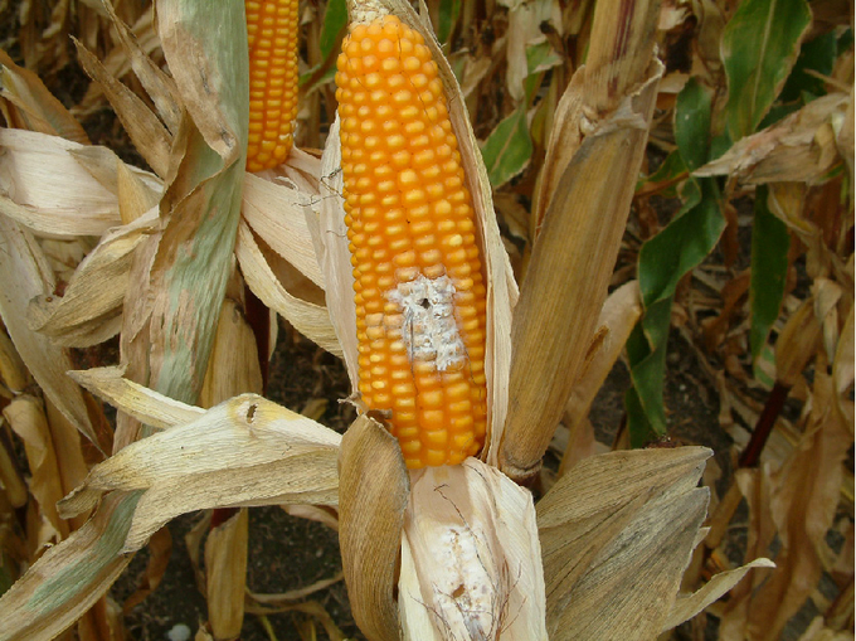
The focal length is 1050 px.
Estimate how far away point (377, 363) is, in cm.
39.3
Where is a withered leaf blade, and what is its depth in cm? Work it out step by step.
Pixel: (219, 465)
Endpoints: (61, 503), (337, 442)
Apparent span = √((337 - 61)² + (503 - 442)²) = 283 px
Actual span ≈ 11.2 cm
Distance from the camera = focal length · actual span / apparent span = 1050 · 11.2 / 283 = 41.6 cm
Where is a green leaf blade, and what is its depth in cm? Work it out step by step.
Pixel: (765, 272)
Endpoints: (755, 360), (765, 188)
Apparent span = √((765 - 755)² + (360 - 188)²) = 172 px
Actual span ≈ 11.0 cm
Distance from the camera = focal length · actual span / apparent span = 1050 · 11.0 / 172 = 67.2 cm
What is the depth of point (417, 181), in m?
0.38
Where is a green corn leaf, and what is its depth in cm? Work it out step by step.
Pixel: (672, 266)
Endpoints: (635, 445), (705, 87)
Apparent span = √((705 - 635)² + (445 - 87)²) = 365 px
Actual span ≈ 21.2 cm
Distance from the camera = focal length · actual span / apparent span = 1050 · 21.2 / 365 = 61.0 cm
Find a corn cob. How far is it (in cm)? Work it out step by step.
Pixel: (412, 246)
Endpoints: (382, 19), (438, 461)
Apparent span = √((438 - 382)² + (461 - 19)²) = 446 px
Actual span ≈ 16.4 cm
Distance from the camera = focal length · actual span / apparent span = 1050 · 16.4 / 446 = 38.6 cm
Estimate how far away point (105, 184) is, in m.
0.52
